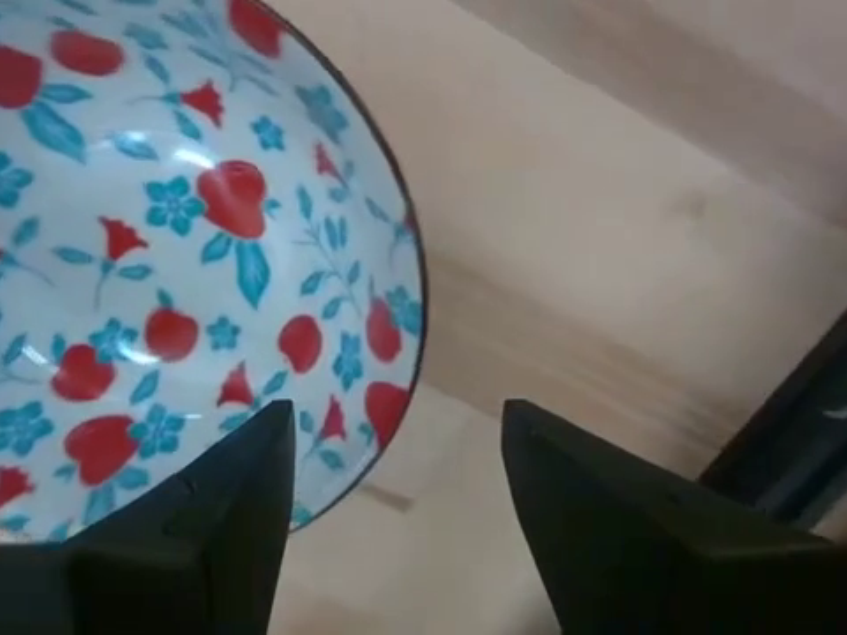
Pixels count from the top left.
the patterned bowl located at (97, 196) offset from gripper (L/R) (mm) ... left 72
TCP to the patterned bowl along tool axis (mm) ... 48
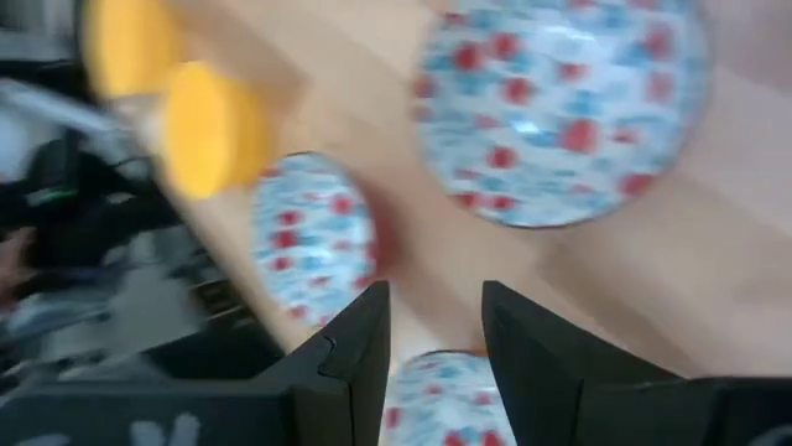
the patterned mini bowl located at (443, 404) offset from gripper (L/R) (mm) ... right 20
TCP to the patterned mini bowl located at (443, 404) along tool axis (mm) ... 110
